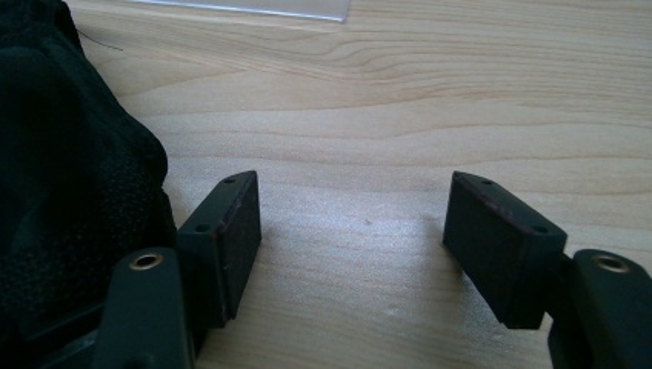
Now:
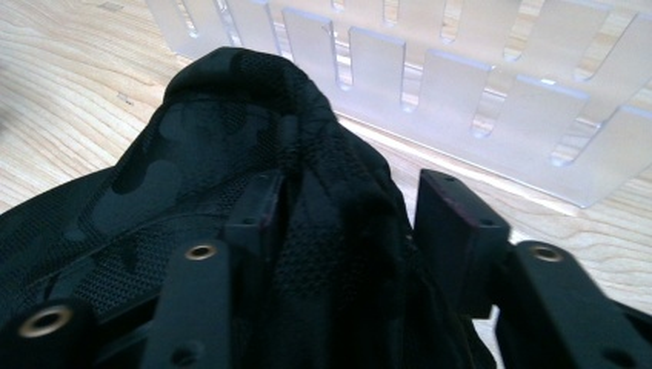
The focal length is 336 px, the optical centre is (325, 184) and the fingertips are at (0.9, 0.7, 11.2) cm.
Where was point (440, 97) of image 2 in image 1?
out of view
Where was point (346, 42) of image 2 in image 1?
out of view
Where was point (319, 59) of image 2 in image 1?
out of view
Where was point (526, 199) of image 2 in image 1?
[285, 28]
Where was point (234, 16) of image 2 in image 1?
out of view
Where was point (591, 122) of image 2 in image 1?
out of view
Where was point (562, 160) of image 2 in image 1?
out of view
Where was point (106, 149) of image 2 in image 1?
out of view
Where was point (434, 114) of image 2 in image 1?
out of view
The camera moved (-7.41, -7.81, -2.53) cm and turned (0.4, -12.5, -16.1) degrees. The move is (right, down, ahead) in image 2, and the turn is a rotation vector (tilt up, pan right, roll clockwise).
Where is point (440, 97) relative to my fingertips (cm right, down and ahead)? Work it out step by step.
In image 1: out of view, so can't triangulate
Depth by eye ≈ 16.4 cm
Right of the camera = (x − centre x) × depth / focal length = (440 − 325) × 16.4 / 336 = 5.6 cm
Down from the camera = (y − centre y) × depth / focal length = (97 − 184) × 16.4 / 336 = -4.2 cm
Offset = (right, down, depth) − fingertips = (5.6, -4.2, 16.4) − (0.9, 0.7, 11.2) = (4.7, -4.9, 5.2) cm
Between the fingers? no
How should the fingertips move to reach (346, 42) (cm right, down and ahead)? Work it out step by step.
In image 1: out of view, so can't triangulate
Depth by eye ≈ 16.7 cm
Right of the camera = (x − centre x) × depth / focal length = (346 − 325) × 16.7 / 336 = 1.0 cm
Down from the camera = (y − centre y) × depth / focal length = (42 − 184) × 16.7 / 336 = -7.1 cm
Offset = (right, down, depth) − fingertips = (1.0, -7.1, 16.7) − (0.9, 0.7, 11.2) = (0.1, -7.8, 5.5) cm
Between the fingers? no
